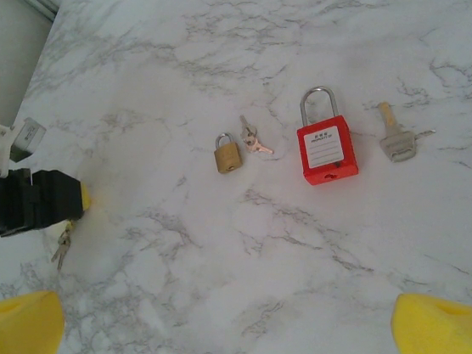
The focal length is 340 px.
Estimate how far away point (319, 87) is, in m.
0.301
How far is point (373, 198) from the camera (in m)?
0.248
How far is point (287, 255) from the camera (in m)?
0.269
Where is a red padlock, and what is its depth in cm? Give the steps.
Position in the image: (328, 154)
Opposite edges: (299, 139), (348, 128)
Apparent size = sqrt((348 - 299)^2 + (139 - 128)^2) = 50 px
True size ≈ 3.8 cm
Distance from the camera = focal length * true size / apparent size = 340 * 3.8 / 50 = 25.8 cm
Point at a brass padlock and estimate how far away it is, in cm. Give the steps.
Position in the image: (227, 153)
Opposite edges: (215, 155), (239, 149)
Apparent size = sqrt((239 - 215)^2 + (155 - 149)^2) = 25 px
True size ≈ 2.5 cm
Distance from the camera = focal length * true size / apparent size = 340 * 2.5 / 25 = 34.0 cm
